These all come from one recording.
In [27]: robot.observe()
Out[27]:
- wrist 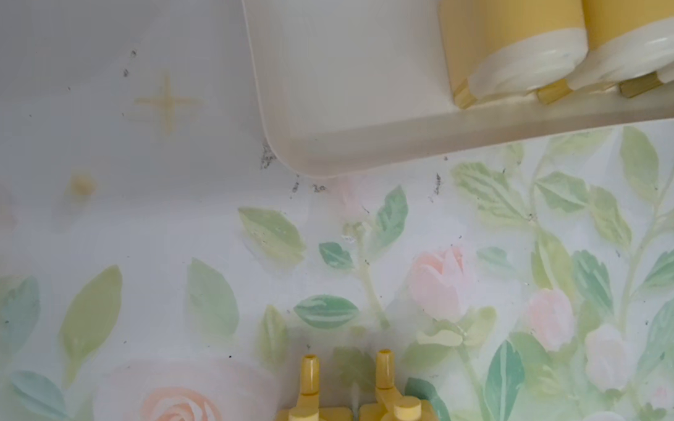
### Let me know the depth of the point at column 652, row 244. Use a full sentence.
The range from the camera to the point at column 652, row 244 is 9.6 inches.

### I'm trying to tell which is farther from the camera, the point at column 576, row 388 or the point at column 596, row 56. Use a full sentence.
Between the point at column 576, row 388 and the point at column 596, row 56, the object deeper in the scene is the point at column 576, row 388.

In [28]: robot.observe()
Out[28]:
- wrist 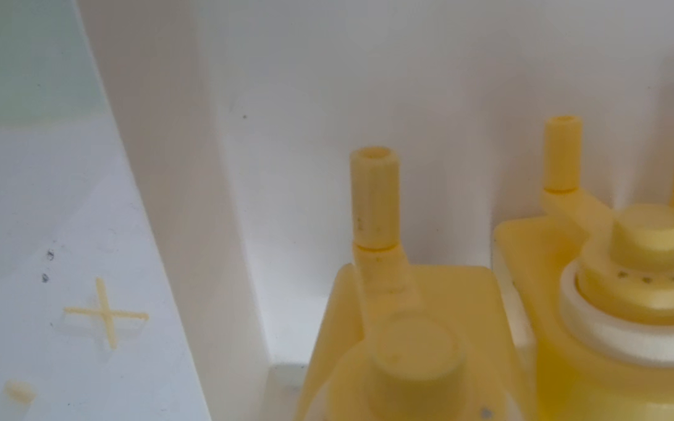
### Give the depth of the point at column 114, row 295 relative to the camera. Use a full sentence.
The point at column 114, row 295 has a depth from the camera of 7.4 inches.

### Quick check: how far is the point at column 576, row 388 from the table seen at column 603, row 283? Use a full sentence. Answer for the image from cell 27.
The distance from the point at column 576, row 388 to the table seen at column 603, row 283 is 2.7 inches.

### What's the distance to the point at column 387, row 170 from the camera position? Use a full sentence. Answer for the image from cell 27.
Along the camera's viewing axis, the point at column 387, row 170 is 10.0 inches out.

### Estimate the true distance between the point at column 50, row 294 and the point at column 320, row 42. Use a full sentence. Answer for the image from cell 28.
Measured point to point, the point at column 50, row 294 and the point at column 320, row 42 are 5.8 inches apart.

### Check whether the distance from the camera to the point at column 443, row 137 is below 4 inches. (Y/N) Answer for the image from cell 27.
N

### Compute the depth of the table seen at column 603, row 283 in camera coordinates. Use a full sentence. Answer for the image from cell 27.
Measured from the camera, the table seen at column 603, row 283 is 9.6 inches away.

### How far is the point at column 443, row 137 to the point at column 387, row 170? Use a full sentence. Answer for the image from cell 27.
The direct distance between the point at column 443, row 137 and the point at column 387, row 170 works out to 1.6 inches.

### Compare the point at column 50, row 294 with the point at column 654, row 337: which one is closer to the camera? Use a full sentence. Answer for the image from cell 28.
Of the point at column 50, row 294 and the point at column 654, row 337, nearest the camera position is the point at column 654, row 337.

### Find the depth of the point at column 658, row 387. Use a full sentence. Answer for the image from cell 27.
The z-distance from the camera to the point at column 658, row 387 is 9.5 inches.

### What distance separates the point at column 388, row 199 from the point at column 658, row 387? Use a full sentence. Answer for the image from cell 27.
The Euclidean distance from the point at column 388, row 199 to the point at column 658, row 387 measures 8.8 inches.

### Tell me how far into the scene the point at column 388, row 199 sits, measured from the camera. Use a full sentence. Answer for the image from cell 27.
The point at column 388, row 199 sits 10.0 inches from the camera.

